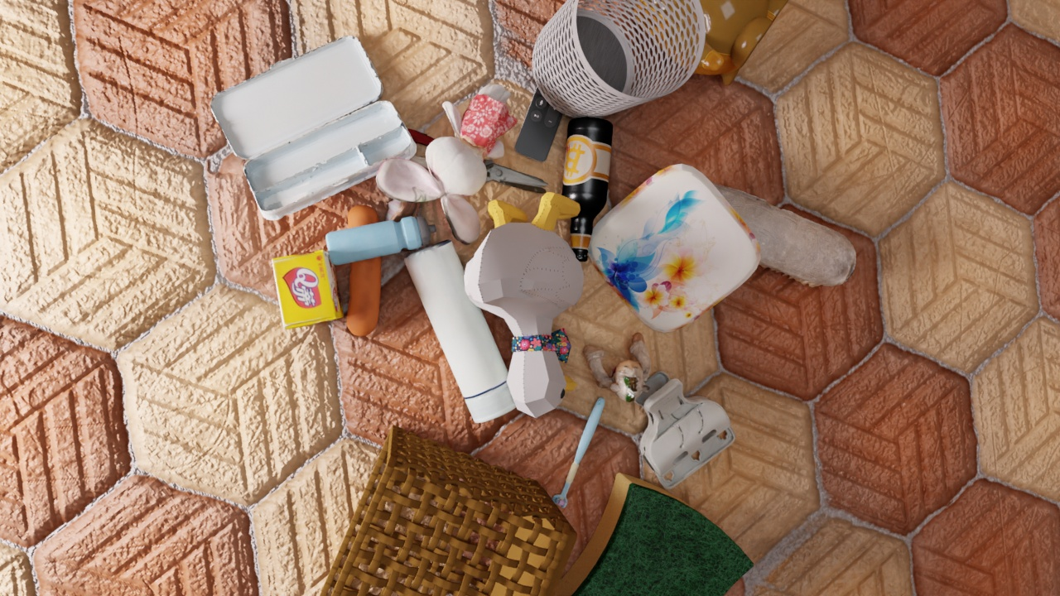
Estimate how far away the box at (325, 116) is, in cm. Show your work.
Opposite edges: (230, 148), (380, 78)
True size across the line of sight ~ 20.5 cm
Size in the image = sqrt((380 - 230)**2 + (148 - 78)**2) = 166 px
Focal length ~ 760 px
Depth = focal length * true size / size in the image = 760 * 20.5 / 166 = 93.9 cm
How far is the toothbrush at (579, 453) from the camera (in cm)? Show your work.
Opposite edges: (600, 397), (557, 505)
True size across the line of sight ~ 15.5 cm
Size in the image = sqrt((600 - 557)**2 + (505 - 397)**2) = 116 px
Depth = focal length * true size / size in the image = 760 * 15.5 / 116 = 101.6 cm
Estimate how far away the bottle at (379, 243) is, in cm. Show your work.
Opposite edges: (326, 250), (434, 228)
True size across the line of sight ~ 13.3 cm
Size in the image = sqrt((434 - 326)**2 + (250 - 228)**2) = 110 px
Depth = focal length * true size / size in the image = 760 * 13.3 / 110 = 91.9 cm
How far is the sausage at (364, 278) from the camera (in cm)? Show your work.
Opposite edges: (364, 205), (363, 336)
True size across the line of sight ~ 16.5 cm
Size in the image = sqrt((364 - 363)**2 + (336 - 205)**2) = 131 px
Depth = focal length * true size / size in the image = 760 * 16.5 / 131 = 95.7 cm
